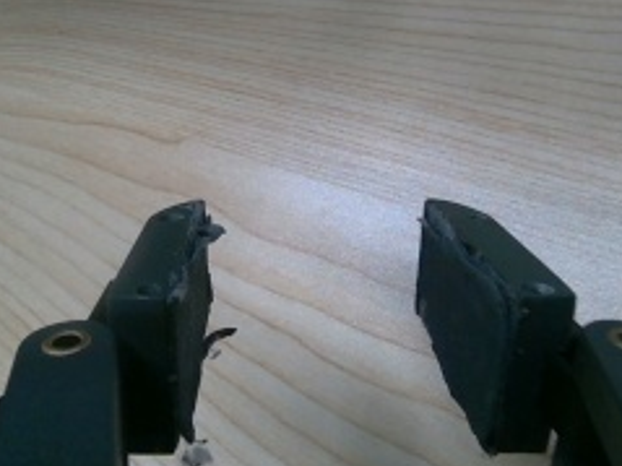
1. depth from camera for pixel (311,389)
approximately 0.130 meters
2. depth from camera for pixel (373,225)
approximately 0.137 meters
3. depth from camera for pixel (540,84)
approximately 0.133 meters
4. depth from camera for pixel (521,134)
approximately 0.131 meters
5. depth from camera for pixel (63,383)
approximately 0.061 meters
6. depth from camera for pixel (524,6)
approximately 0.141 meters
